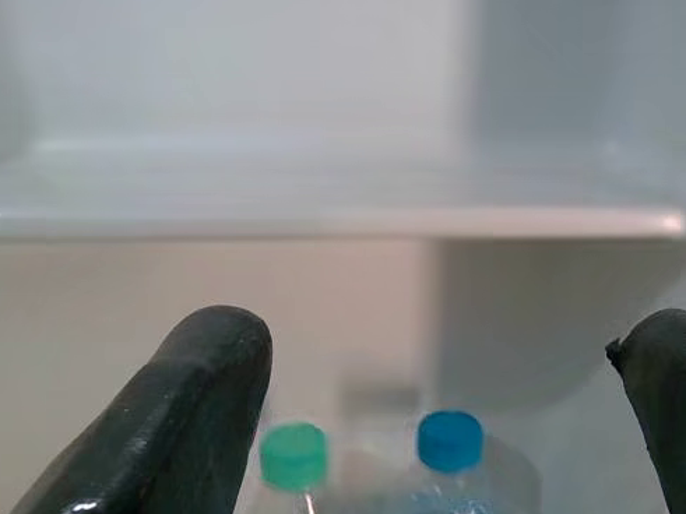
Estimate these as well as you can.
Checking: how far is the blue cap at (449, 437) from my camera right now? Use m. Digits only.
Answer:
0.236
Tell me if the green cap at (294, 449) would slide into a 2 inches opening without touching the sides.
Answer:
yep
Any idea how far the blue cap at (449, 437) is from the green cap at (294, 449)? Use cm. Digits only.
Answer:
7.0
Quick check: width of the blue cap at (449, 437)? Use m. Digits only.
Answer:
0.026
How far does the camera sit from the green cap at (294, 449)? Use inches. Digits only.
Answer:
9.9
